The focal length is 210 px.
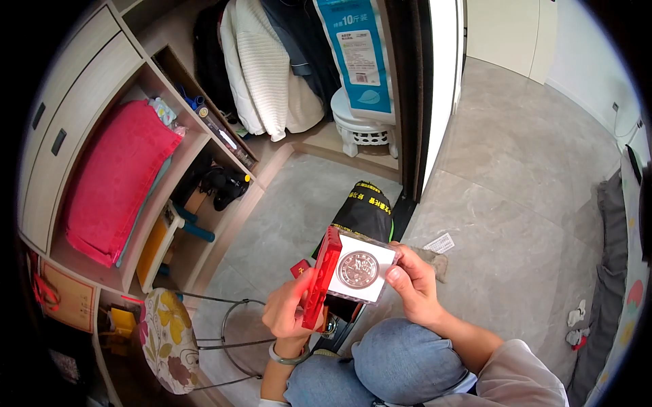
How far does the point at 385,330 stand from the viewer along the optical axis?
9.83 inches

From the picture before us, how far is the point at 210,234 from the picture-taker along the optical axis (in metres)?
0.81

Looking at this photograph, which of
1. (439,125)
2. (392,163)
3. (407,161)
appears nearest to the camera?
(407,161)

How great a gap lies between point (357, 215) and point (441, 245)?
319 mm

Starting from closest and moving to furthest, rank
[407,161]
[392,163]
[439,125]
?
1. [407,161]
2. [392,163]
3. [439,125]

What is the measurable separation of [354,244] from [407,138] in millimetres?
393

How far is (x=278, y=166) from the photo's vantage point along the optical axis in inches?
39.80

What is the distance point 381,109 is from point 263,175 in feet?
2.11

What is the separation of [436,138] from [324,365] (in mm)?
941

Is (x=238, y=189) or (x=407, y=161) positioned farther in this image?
(x=238, y=189)

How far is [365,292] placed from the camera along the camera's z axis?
0.732 feet

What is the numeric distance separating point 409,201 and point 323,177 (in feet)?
1.29

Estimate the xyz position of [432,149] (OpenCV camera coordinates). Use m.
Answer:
(0.408, -0.280, 0.803)

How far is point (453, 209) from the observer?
2.341ft

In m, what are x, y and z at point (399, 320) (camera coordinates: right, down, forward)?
(0.089, 0.153, 0.264)

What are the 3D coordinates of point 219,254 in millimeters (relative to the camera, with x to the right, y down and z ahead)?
(-558, 192, 864)

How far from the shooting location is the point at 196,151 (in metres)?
0.59

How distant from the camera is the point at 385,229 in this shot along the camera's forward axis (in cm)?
67.0

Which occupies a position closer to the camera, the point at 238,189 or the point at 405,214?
the point at 405,214

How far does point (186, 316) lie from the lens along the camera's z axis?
337 millimetres

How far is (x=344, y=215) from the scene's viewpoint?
692 millimetres

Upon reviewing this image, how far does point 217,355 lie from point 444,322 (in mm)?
954
